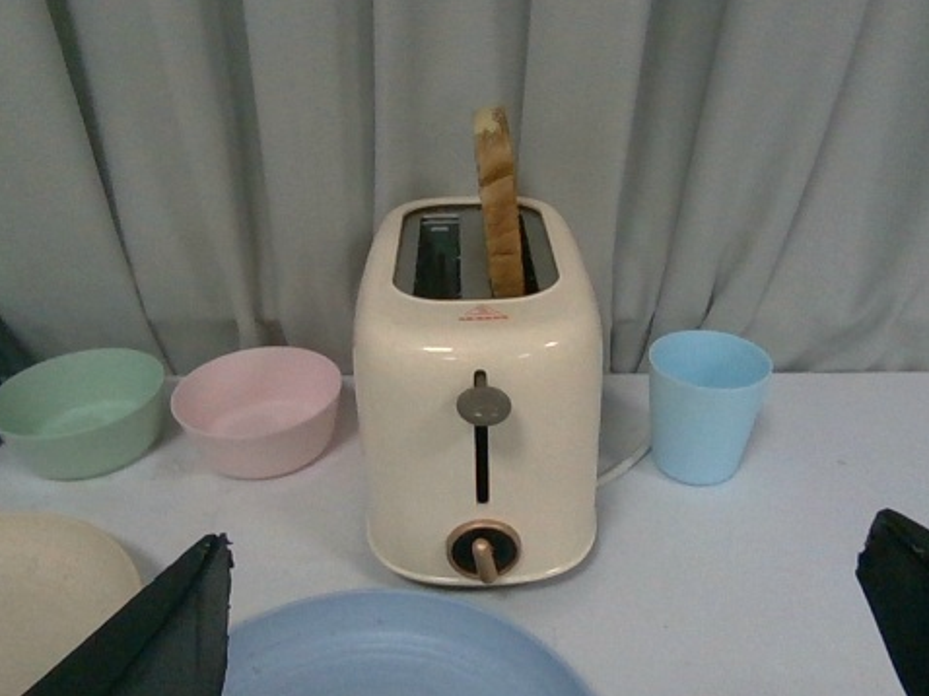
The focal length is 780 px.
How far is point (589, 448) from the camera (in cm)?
39.8
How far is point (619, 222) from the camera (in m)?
0.538
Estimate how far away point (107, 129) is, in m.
0.518
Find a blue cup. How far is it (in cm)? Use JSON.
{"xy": [698, 395], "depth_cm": 46.4}
